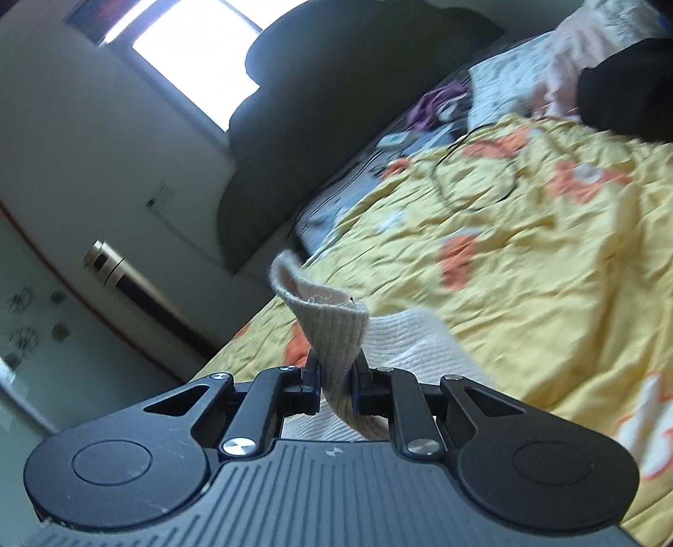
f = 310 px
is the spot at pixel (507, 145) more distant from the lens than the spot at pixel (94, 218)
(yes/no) no
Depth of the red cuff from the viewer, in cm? no red cuff in this image
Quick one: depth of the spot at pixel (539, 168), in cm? ~29.5 cm
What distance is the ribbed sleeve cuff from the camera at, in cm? ~10.4 cm
